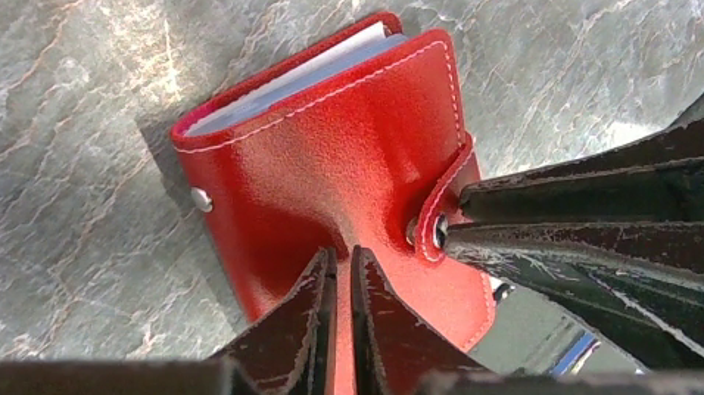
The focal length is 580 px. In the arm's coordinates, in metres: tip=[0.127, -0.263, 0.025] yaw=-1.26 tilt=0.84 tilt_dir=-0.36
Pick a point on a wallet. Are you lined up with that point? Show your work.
Wallet: at (357, 158)
Going straight down, the gripper lands at: (304, 246)
Gap right in the image ≈ 0.006 m
Gap up in the image ≈ 0.028 m
Image right, in the arm's axes = (cos(yaw), sin(yaw)) = (cos(-1.26), sin(-1.26)) = (0.306, -0.952)
Image up, in the arm's axes = (-sin(yaw), cos(yaw)) = (0.952, 0.306)
Move = gap right × image right + gap up × image up = 0.006 × (0.306, -0.952) + 0.028 × (0.952, 0.306) = (0.028, 0.003) m
Goal = tip + move = (0.127, -0.263) + (0.028, 0.003) = (0.155, -0.260) m
Distance to move = √(0.028² + 0.003²) = 0.028 m
Lined up (within 0.02 m)? 0.028 ≥ 0.02, so no
